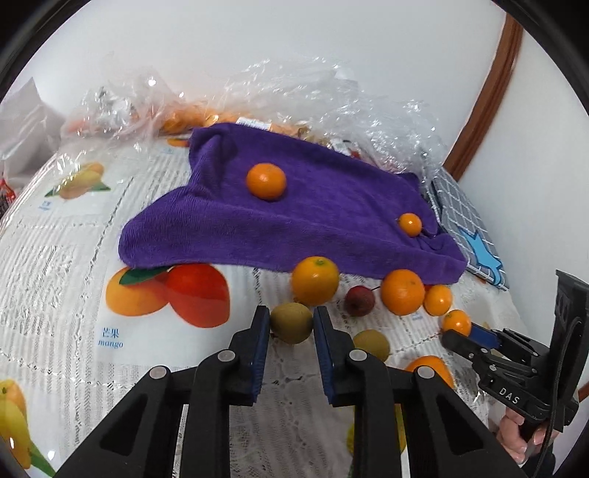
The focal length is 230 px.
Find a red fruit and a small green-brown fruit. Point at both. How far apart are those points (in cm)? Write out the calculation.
Red fruit: at (359, 301), depth: about 15.9 cm
Small green-brown fruit: at (291, 323), depth: about 11.5 cm
Difference in the image plane: about 5.0 cm
Depth difference = 15.9 - 11.5 = 4.4 cm
Total distance = sqrt(difference in the image plane^2 + depth difference^2) = sqrt(5.0^2 + 4.4^2) = 6.7 cm
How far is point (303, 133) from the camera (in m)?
0.358
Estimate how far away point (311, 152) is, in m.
0.315
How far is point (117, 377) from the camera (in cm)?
8.0
